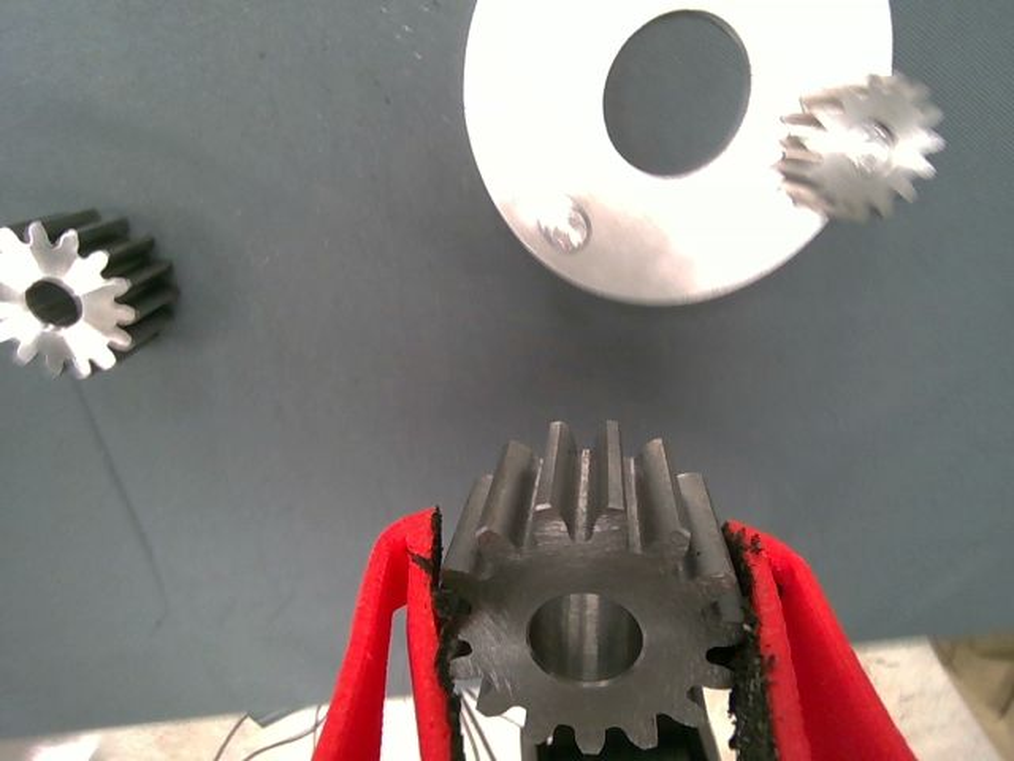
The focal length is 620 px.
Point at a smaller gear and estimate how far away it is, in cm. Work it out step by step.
Location: (861, 146)
Opposite edges: (841, 87), (883, 217)
Apparent size = √((883 - 841)² + (217 - 87)²) = 137 px
True size ≈ 4.0 cm
Distance from the camera = focal length × true size / apparent size = 620 × 4.0 / 137 = 18.1 cm
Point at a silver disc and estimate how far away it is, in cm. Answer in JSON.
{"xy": [634, 240], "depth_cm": 21.7}
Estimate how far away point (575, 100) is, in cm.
19.7
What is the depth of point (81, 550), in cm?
27.0
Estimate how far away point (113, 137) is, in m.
0.20
